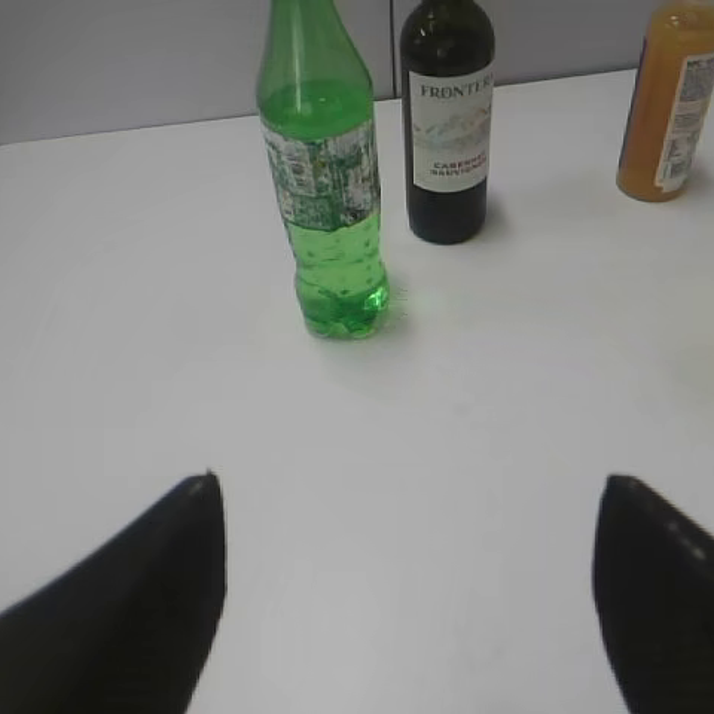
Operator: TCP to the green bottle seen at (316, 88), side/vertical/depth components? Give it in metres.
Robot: 0.043 m left; 0.060 m up; 0.285 m forward
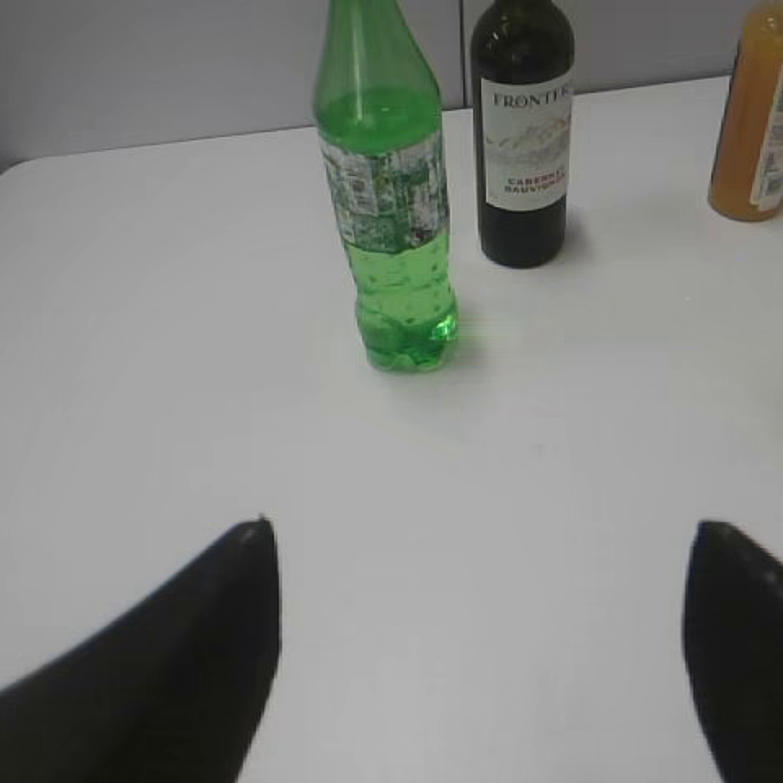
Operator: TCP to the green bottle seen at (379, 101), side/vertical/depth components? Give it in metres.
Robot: 0.043 m left; 0.058 m up; 0.285 m forward
